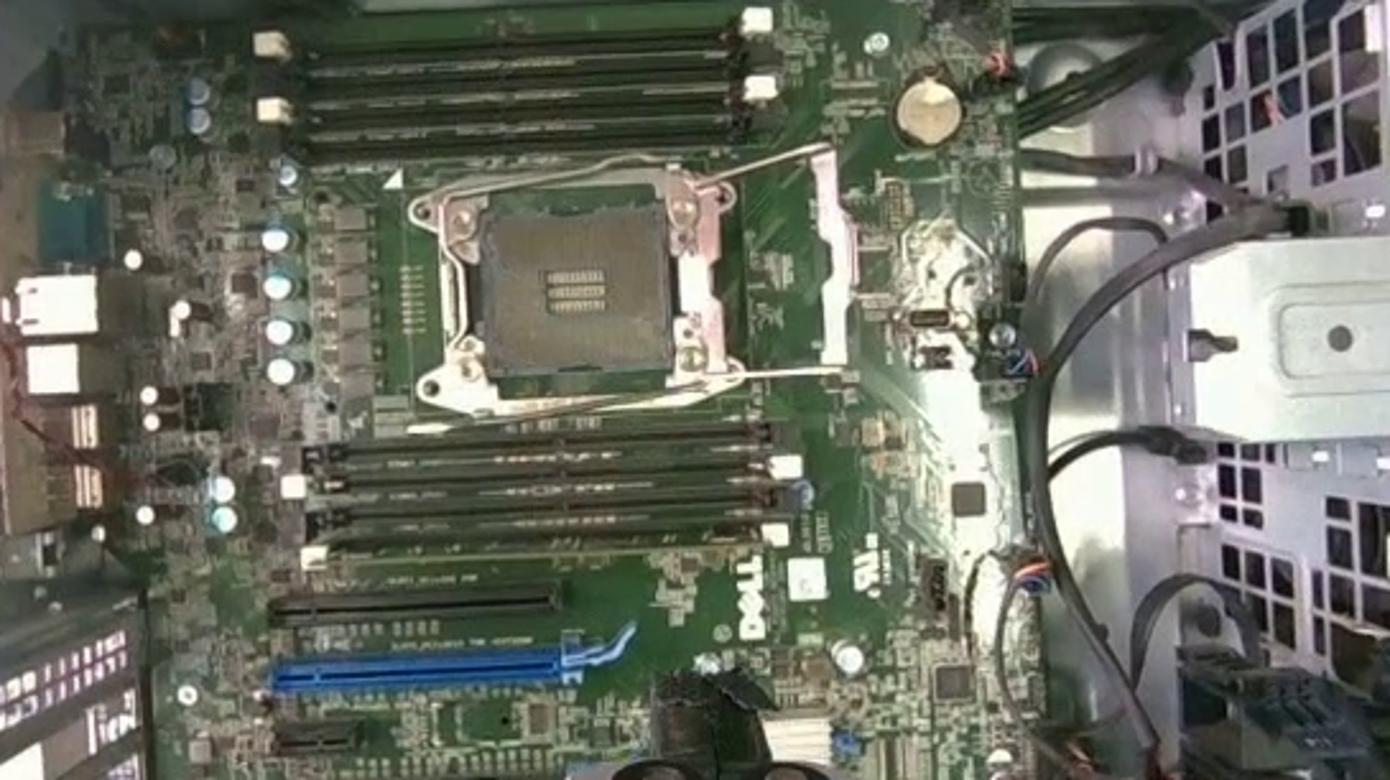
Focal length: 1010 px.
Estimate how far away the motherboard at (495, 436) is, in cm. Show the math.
Physical size ≈ 28.1 cm
Edge pixels: (124, 465), (1014, 396)
Apparent size = √((1014 - 124)² + (465 - 396)²) = 893 px
Depth = focal length · physical size / apparent size = 1010 · 28.1 / 893 = 31.8 cm
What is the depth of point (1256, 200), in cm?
29.7
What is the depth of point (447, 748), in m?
0.32
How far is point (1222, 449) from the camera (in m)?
0.32
